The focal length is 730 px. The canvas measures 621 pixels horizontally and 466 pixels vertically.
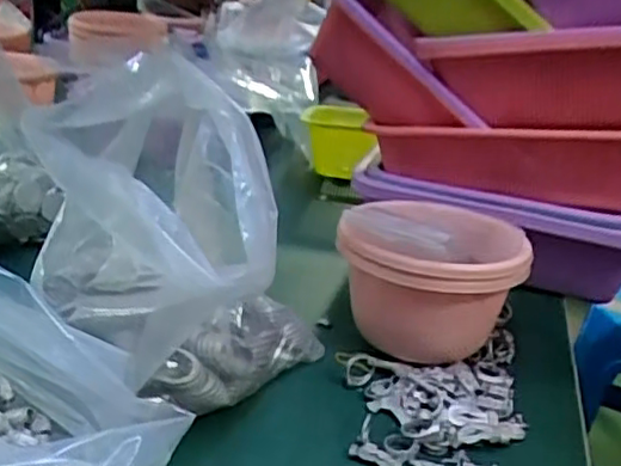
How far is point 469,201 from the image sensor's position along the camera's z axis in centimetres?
64.7

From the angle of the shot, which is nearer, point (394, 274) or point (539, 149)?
point (394, 274)

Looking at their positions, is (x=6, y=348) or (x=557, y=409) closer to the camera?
(x=6, y=348)

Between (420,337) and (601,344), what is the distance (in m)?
0.68

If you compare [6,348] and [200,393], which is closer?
[6,348]

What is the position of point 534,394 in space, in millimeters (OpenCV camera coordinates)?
(169, 122, 553)

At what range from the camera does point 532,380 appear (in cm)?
57.1

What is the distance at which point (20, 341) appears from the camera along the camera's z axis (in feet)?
1.30

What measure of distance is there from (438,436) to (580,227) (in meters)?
0.26

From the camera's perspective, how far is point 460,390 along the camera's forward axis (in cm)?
53.0

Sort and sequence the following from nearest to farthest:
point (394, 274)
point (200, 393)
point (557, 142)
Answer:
1. point (200, 393)
2. point (394, 274)
3. point (557, 142)

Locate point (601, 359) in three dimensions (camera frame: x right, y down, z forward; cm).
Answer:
(44.9, 19.4, 113.1)

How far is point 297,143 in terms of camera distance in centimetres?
103.5

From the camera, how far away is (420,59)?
60.5cm

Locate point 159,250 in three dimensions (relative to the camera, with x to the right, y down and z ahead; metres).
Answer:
(-0.082, 0.009, 0.393)

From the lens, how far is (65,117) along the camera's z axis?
1012mm

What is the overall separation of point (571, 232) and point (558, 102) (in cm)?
11.7

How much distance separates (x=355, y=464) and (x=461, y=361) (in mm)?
140

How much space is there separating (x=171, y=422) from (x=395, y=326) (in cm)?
24.0

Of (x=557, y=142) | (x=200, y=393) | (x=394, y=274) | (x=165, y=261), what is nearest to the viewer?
(x=165, y=261)

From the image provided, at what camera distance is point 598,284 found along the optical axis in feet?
2.24

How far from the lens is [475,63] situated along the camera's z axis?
585mm

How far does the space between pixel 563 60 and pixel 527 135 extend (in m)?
0.07
